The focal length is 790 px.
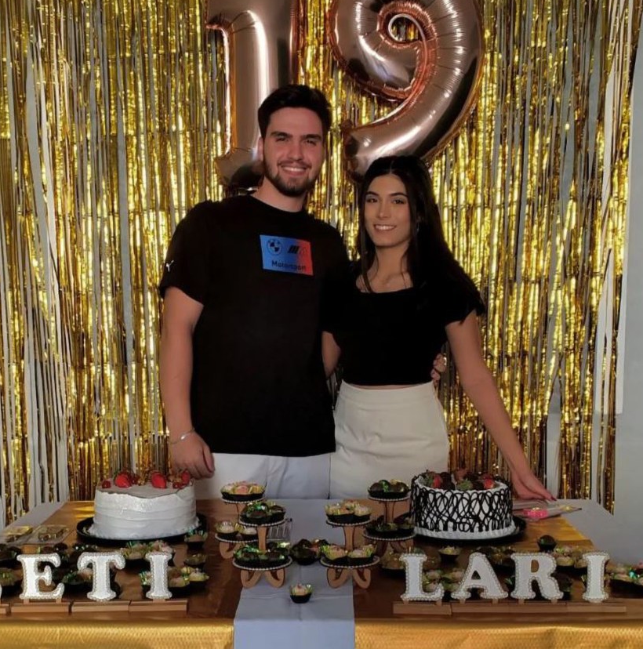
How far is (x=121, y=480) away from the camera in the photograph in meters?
1.37

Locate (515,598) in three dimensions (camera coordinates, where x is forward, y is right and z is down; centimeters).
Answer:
(105, 26, 36)

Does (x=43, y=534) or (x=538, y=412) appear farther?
(x=538, y=412)

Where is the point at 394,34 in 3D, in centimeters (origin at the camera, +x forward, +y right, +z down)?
(223, 21, -83)

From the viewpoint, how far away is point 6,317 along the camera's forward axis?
233cm

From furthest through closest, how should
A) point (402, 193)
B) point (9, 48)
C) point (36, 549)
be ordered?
point (9, 48) > point (402, 193) > point (36, 549)

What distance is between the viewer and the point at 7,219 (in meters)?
2.29

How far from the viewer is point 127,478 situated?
1379 mm

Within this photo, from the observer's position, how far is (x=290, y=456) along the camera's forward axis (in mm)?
1953

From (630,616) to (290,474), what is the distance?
106cm

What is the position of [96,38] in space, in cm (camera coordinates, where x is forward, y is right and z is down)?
(226, -64, -82)

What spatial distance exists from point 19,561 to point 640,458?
72.1 inches

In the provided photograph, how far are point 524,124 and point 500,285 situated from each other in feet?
1.54

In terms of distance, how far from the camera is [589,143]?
87.7 inches

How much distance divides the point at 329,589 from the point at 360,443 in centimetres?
79

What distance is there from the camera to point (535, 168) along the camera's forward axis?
225 centimetres

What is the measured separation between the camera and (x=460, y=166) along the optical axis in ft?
7.45

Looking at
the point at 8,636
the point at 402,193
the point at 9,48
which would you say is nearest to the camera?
the point at 8,636

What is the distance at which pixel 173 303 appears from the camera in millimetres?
1921

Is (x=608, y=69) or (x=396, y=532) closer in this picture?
(x=396, y=532)

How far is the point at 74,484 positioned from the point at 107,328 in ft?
1.58

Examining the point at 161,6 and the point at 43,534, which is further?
the point at 161,6

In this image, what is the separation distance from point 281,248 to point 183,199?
1.54 ft
